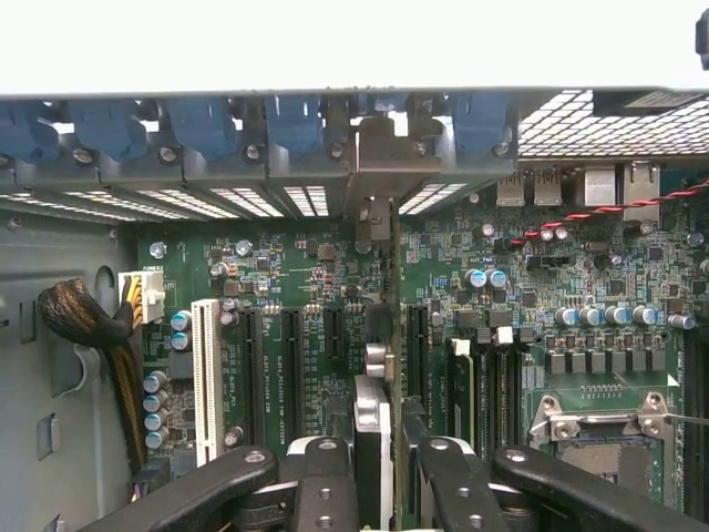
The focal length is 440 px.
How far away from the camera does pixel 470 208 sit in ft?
0.709

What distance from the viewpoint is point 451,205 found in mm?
216

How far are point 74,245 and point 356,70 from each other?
0.515 ft

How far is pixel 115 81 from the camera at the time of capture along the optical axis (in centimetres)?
6.5

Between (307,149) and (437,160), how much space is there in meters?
0.032

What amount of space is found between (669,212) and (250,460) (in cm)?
23.5

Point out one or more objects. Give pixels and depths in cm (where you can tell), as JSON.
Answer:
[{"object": "gpu", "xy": [380, 367]}, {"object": "motherboard", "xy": [298, 287], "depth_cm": 21.6}, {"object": "CPU socket", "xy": [603, 421], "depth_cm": 21.6}]

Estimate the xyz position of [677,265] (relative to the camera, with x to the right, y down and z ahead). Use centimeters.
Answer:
(16.7, -0.3, 22.2)

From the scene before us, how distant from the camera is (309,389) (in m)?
0.217

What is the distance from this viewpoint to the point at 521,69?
0.218ft

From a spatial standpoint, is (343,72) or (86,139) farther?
(86,139)

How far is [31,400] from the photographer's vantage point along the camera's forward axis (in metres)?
0.148

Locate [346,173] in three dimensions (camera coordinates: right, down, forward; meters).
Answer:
(-0.002, -0.024, 0.108)

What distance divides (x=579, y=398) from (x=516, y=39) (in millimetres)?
206

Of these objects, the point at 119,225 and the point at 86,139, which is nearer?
the point at 86,139

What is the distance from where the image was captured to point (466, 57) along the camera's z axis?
0.217 feet

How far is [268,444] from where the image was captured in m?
0.217

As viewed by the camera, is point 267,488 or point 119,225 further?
point 119,225
